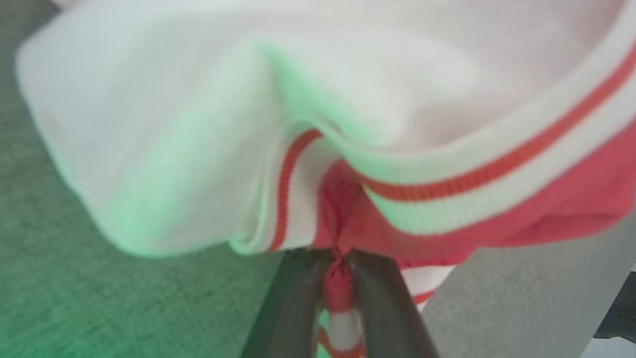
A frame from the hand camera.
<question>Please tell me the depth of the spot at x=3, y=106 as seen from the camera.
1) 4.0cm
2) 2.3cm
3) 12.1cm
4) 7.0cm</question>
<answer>4</answer>
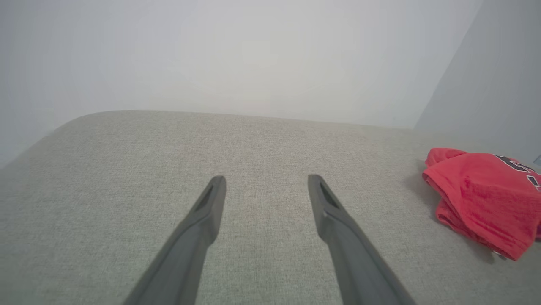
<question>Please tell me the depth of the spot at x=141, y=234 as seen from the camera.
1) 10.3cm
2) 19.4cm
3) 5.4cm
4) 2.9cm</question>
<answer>2</answer>
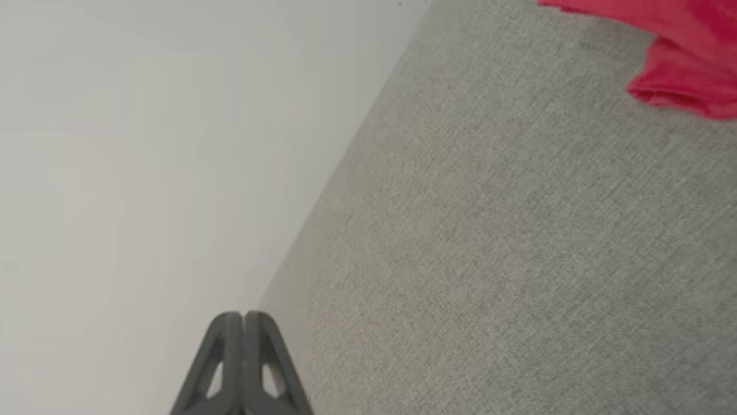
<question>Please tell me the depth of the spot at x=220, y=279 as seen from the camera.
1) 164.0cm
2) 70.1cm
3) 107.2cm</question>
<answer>2</answer>
